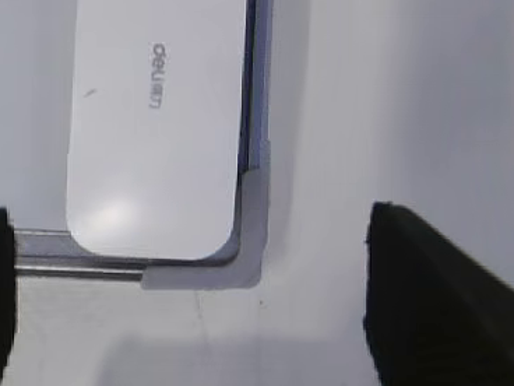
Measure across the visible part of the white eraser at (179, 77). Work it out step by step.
Physical size: about 6.0 cm
Edges: (75, 71), (242, 81)
Size in pixels = sqrt((242 - 75)^2 + (81 - 71)^2) = 167 px
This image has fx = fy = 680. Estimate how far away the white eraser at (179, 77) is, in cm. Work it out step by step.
Distance = focal length * physical size / size in pixels = 680 * 6.0 / 167 = 24.4 cm
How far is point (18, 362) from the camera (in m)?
0.29
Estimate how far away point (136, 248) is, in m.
0.25
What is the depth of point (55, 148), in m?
0.28
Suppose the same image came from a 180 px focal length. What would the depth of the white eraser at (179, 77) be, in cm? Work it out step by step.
Distance = focal length * physical size / size in pixels = 180 * 6.0 / 167 = 6.5 cm
